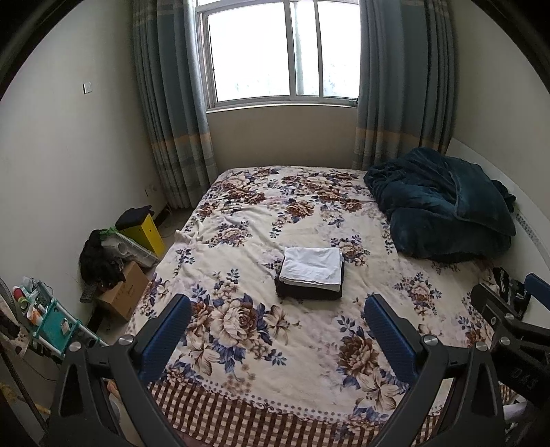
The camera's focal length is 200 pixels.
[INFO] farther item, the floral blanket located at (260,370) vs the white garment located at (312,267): The white garment
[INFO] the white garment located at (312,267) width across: 22 cm
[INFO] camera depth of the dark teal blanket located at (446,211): 74 cm
